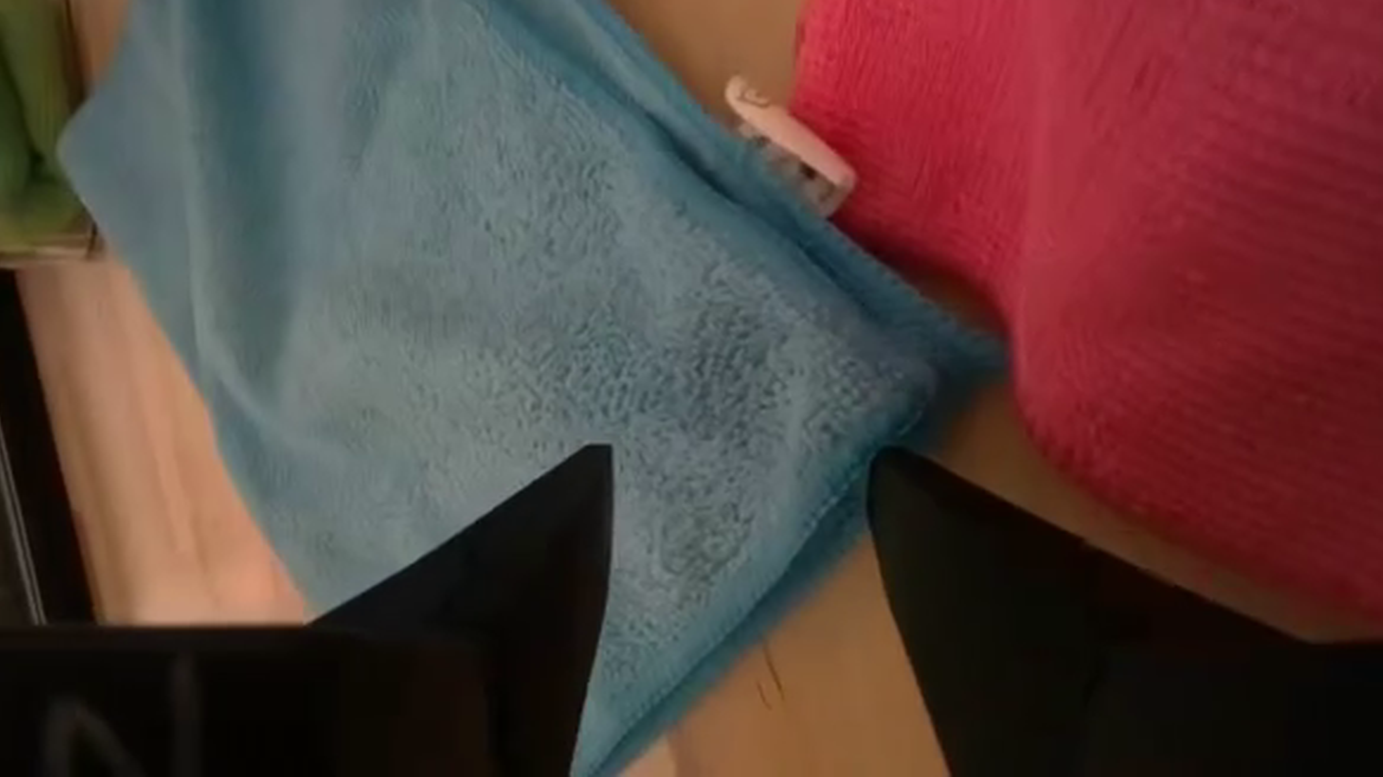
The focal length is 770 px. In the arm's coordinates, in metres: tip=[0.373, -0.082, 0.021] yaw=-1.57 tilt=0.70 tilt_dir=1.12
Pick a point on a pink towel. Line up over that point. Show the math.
Pink towel: pixel (1156, 185)
Going straight down, the gripper lands at: (829, 464)
Offset right in the picture ~ 0.049 m
Offset up in the picture ~ 0.038 m
Picture right, in the arm's axes = (cos(yaw), sin(yaw)) = (cos(-1.57), sin(-1.57)) = (0.001, -1.000)
Picture up, in the arm's axes = (-sin(yaw), cos(yaw)) = (1.000, 0.001)
Move = offset right * picture right + offset up * picture up = 0.049 * (0.001, -1.000) + 0.038 * (1.000, 0.001) = (0.038, -0.049) m
Target = tip + move = (0.373, -0.082) + (0.038, -0.049) = (0.411, -0.131) m
Length of the move = sqrt(0.038**2 + (-0.049)**2) = 0.062 m
Lined up already (within 0.02 m)? 0.062 >= 0.02, so no
